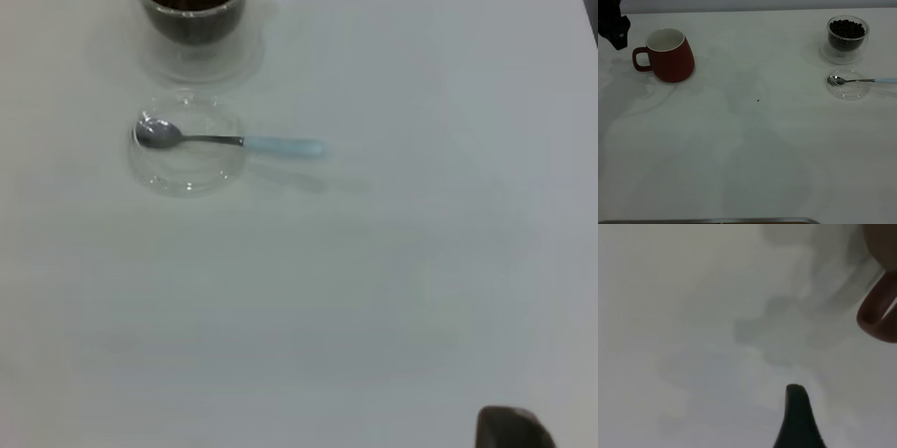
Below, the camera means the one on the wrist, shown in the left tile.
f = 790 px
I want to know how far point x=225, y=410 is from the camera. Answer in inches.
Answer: 18.5 inches
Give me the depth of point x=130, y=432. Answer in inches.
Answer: 18.2 inches
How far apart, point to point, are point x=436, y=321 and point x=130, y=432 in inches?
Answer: 7.9 inches
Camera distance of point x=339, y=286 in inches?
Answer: 20.5 inches
